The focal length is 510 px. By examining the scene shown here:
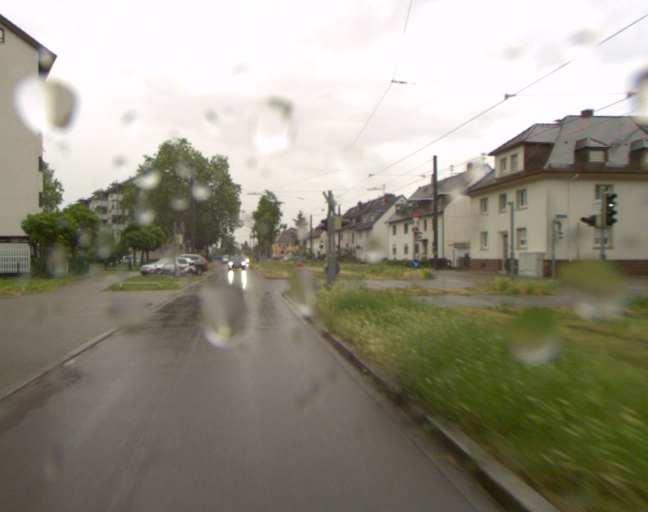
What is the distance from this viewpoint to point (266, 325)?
12391 millimetres

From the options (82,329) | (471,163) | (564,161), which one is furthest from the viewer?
(471,163)

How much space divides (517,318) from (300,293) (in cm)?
815

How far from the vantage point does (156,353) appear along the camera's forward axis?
868 centimetres

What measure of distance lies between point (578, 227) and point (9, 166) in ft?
124

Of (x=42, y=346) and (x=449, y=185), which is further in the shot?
(x=449, y=185)

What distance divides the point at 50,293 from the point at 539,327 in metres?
17.8

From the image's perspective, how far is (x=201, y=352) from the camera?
8780 millimetres

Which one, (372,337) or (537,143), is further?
(537,143)

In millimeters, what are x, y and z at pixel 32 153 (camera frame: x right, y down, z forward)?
(-20301, -7069, 32590)

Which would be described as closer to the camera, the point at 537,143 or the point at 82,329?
the point at 82,329

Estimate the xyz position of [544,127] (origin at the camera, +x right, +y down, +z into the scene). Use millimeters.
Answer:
(15474, -9322, 41050)

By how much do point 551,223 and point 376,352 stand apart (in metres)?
31.9

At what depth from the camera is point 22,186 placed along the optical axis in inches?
1269

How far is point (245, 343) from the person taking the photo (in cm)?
966

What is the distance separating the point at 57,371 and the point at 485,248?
136 ft

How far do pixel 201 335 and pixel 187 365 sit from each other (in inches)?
112

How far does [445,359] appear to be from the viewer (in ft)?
19.1

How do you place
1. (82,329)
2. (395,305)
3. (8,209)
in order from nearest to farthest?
(82,329), (395,305), (8,209)

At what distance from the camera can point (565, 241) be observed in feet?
120

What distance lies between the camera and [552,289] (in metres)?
22.1

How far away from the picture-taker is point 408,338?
25.2ft

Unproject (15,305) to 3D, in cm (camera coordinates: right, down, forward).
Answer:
(-1013, 160, 1525)
